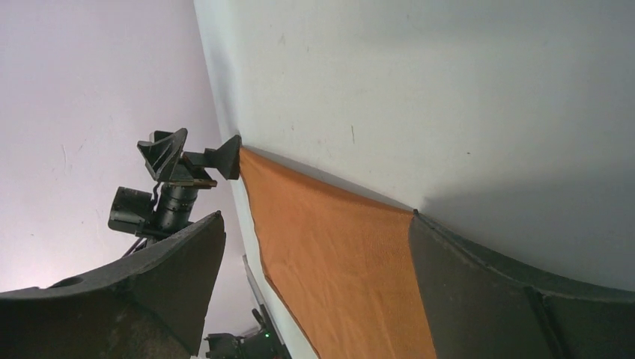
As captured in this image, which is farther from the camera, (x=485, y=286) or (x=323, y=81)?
(x=323, y=81)

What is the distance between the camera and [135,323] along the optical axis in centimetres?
7.5

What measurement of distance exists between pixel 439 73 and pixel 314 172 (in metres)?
0.150

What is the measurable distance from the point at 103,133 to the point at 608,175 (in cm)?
87.1

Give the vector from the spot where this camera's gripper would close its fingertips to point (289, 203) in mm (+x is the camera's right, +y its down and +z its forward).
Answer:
(-31, 8, 191)

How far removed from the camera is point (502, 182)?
0.343 ft

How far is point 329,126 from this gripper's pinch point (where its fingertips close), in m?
0.083

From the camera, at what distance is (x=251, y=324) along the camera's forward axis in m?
1.065

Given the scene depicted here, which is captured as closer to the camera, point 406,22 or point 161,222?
point 406,22

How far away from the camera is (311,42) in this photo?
0.680 ft

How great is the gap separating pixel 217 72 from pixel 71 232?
545mm

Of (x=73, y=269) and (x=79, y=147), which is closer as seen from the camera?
(x=79, y=147)

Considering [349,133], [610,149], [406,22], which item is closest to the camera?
[610,149]

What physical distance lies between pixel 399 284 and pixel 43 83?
82.3cm

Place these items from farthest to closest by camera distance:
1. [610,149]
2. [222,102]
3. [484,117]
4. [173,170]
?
[222,102], [173,170], [484,117], [610,149]

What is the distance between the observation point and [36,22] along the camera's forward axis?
2.062 ft

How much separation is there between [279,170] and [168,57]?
0.577 m

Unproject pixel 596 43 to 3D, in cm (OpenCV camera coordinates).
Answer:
(6.3, -3.1, 7.3)

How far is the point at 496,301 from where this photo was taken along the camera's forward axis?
0.076 m

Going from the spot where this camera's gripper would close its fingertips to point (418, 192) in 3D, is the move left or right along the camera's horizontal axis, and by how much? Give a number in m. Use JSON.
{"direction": "right", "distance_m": 0.046}

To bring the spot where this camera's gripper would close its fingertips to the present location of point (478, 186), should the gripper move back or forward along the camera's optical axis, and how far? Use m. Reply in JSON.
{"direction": "back", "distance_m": 0.036}

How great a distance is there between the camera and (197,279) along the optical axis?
0.113 metres

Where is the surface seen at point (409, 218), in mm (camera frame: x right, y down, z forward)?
(42, 18, 152)

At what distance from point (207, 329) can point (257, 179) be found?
2.513ft

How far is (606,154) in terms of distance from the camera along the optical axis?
77mm

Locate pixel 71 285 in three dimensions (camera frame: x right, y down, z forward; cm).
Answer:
(-5.2, 2.2, 6.7)

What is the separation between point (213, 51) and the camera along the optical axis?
57.1 cm
